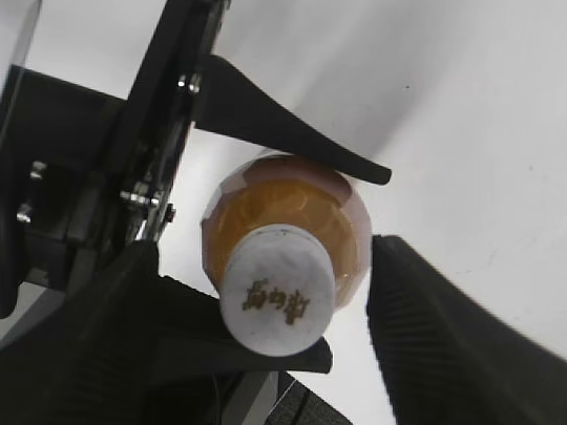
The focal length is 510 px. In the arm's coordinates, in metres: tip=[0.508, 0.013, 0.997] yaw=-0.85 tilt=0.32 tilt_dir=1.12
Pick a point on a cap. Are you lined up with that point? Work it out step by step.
Cap: pixel (279, 302)
Going straight down, the gripper lands at: (266, 272)
Gap right in the image ≈ 0.003 m
Gap up in the image ≈ -0.008 m
Image right, in the arm's axes = (cos(yaw), sin(yaw)) = (cos(-0.85), sin(-0.85)) = (0.660, -0.751)
Image up, in the arm's axes = (-sin(yaw), cos(yaw)) = (0.751, 0.660)
Move = gap right * image right + gap up * image up = 0.003 * (0.660, -0.751) + (-0.008) * (0.751, 0.660) = (-0.004, -0.008) m
Target = tip + move = (0.508, 0.013) + (-0.004, -0.008) = (0.504, 0.005) m
Length of the move = sqrt((-0.004)^2 + (-0.008)^2) = 0.009 m
Lined up (within 0.02 m)? 0.009 < 0.02, so yes
